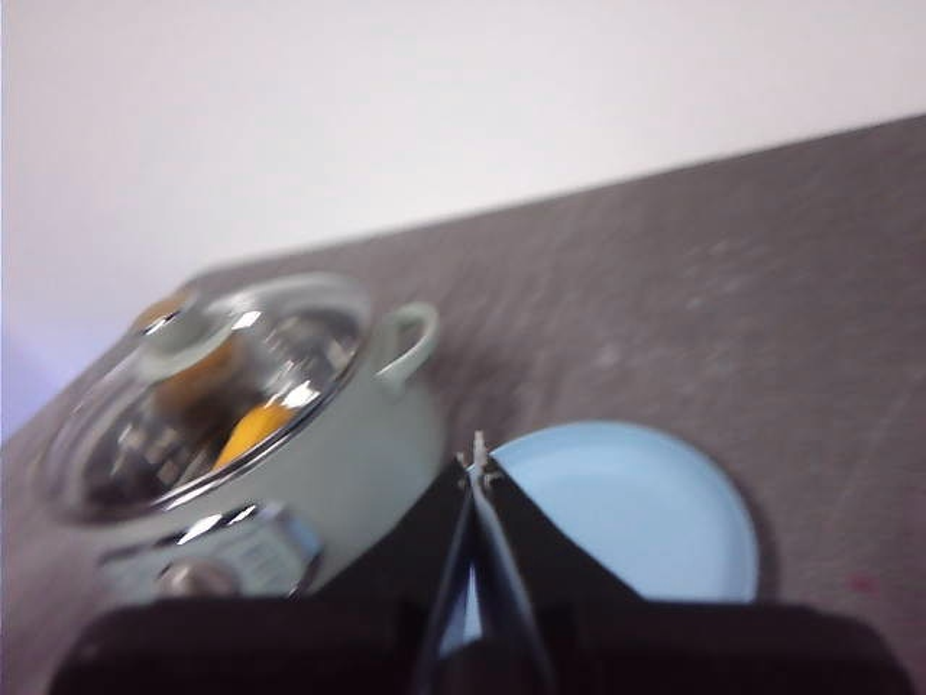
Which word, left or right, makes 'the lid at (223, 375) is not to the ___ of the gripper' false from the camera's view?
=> left
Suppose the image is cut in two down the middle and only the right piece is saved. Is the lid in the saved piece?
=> no
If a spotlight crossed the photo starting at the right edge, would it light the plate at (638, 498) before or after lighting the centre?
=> before
